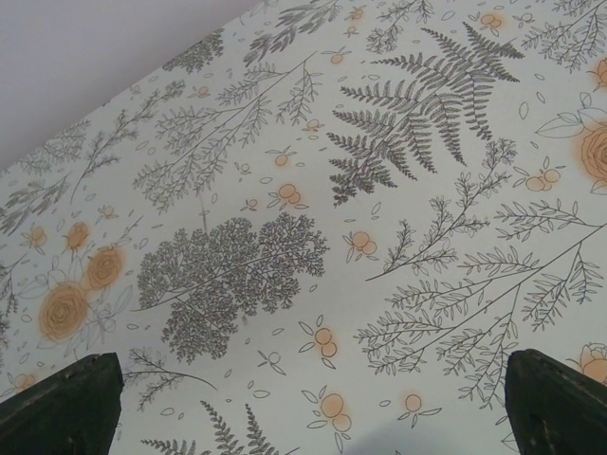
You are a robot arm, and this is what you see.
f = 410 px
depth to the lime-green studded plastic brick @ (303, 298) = no lime-green studded plastic brick in view
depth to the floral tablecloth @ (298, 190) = 27.1 centimeters
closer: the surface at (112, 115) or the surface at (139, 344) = the surface at (139, 344)
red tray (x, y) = no red tray in view
